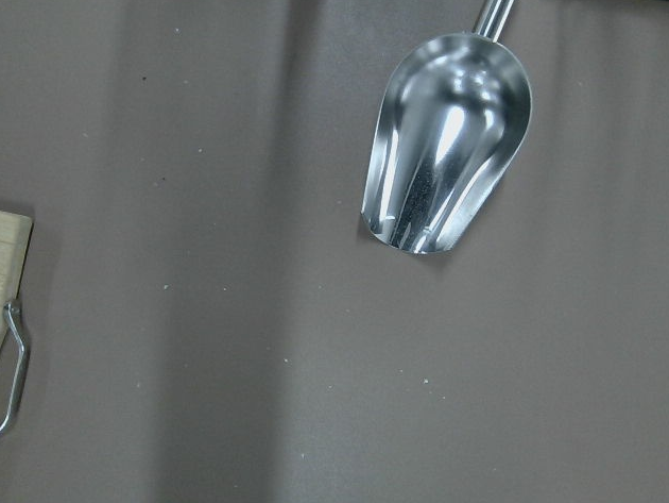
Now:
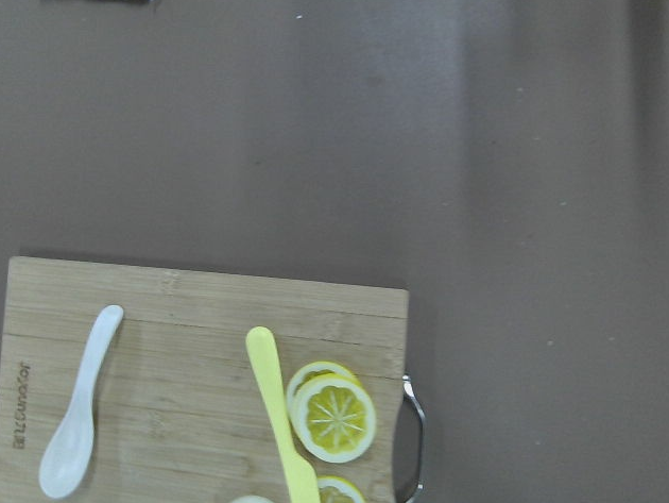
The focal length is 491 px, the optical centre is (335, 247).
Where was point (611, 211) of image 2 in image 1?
[243, 164]
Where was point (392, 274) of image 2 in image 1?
[21, 199]
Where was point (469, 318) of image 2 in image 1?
[91, 253]
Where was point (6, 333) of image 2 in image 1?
out of view
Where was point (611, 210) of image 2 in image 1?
[244, 163]
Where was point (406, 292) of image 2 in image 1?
[21, 218]
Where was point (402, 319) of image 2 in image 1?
[9, 244]
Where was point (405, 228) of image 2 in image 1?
[41, 152]
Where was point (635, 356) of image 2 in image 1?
[244, 309]
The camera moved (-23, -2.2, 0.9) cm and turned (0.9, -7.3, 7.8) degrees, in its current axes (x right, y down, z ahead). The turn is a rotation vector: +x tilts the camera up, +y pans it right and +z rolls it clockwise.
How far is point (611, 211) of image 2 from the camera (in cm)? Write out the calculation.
In image 1: (243, 164)
Lens distortion: small
With the camera's turn undone = (243, 164) rotated by (-0.9, 7.3, -7.8) degrees = (297, 182)
Parallax in x = 297 - 611 = -314 px
Pixels from centre = 297 - 335 = -38 px
Depth = (focal length × move right - pixels from centre × move ahead) / parallax = (491 × (-23) - (-38) × 0.9) / (-314) = (-11293 - (-34.2)) / (-314) = -11258.8 / (-314) = 35.9 cm
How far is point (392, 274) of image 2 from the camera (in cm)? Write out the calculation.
In image 1: (21, 199)
Lens distortion: small
With the camera's turn undone = (21, 199) rotated by (-0.9, 7.3, -7.8) degrees = (100, 246)
Parallax in x = 100 - 392 = -292 px
Pixels from centre = 100 - 335 = -235 px
Depth = (focal length × move right - pixels from centre × move ahead) / parallax = (491 × (-23) - (-235) × 0.9) / (-292) = (-11293 - (-211.5)) / (-292) = -11081.5 / (-292) = 38.0 cm
